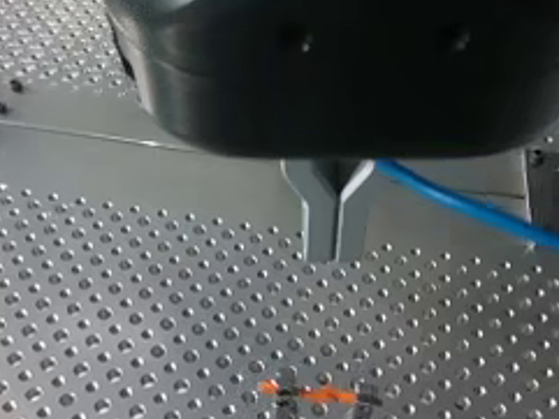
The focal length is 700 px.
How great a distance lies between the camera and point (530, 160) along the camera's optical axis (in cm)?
54.4

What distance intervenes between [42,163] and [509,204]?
0.348 meters

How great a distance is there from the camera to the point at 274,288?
1.508ft

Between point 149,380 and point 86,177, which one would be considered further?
point 86,177

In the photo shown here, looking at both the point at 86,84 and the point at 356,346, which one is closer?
the point at 356,346

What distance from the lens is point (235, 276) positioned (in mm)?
462

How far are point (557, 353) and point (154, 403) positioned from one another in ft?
0.797

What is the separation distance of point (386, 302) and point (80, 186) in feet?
0.775

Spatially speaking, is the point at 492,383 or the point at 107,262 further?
the point at 107,262

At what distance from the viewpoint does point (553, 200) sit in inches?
20.29

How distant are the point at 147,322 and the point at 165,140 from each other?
0.172m

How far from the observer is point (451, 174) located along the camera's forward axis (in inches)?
21.14

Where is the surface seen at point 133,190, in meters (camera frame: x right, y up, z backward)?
(-0.106, 0.014, -0.514)

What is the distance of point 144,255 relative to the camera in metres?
0.475

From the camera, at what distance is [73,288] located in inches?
17.75

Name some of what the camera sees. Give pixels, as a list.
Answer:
- blue cable [525,225]
- orange-tabbed fork clip [311,392]

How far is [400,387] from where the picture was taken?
409 mm

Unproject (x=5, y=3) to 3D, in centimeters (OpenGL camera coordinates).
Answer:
(-26.2, 19.8, -68.0)
